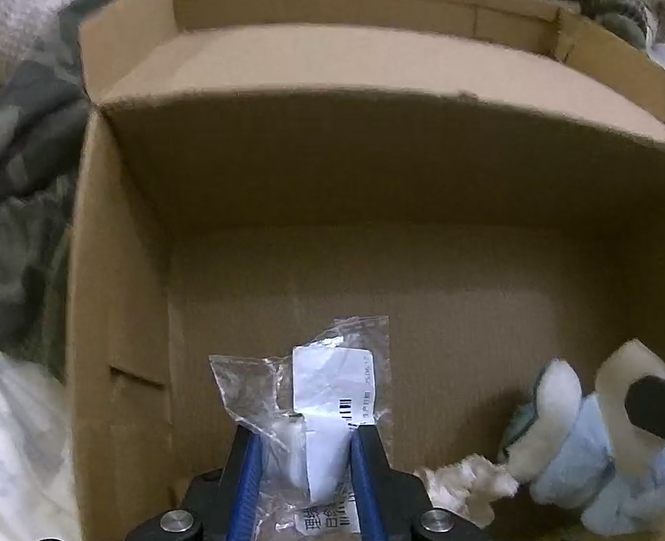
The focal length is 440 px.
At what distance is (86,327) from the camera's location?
10.6cm

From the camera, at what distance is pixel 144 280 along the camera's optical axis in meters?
0.167

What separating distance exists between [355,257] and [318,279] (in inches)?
0.89

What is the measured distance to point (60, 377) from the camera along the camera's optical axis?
0.622ft

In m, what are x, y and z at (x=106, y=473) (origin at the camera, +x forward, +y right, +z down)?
(0.104, -0.065, 0.057)

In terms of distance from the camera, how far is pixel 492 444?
0.665 ft

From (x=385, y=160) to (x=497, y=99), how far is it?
5.2 cm

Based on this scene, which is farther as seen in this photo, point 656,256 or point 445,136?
point 656,256

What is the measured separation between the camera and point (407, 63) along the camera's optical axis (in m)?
0.172

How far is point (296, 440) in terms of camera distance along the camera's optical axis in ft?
0.369

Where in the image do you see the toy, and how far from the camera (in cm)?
[589,457], 16.0 cm

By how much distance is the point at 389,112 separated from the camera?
143mm

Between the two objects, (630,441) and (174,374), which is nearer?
(630,441)

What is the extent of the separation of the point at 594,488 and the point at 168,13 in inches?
13.76

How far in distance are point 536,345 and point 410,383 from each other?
7.9 centimetres

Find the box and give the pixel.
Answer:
[453, 179]

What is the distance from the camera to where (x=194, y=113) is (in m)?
0.132

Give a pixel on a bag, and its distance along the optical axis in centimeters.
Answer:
[311, 400], 11.8 centimeters

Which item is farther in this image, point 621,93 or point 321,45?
point 621,93

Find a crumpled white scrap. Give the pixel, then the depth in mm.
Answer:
(467, 479), 160 mm

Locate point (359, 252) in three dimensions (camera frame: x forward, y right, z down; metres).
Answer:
(0.227, 0.014, -0.009)
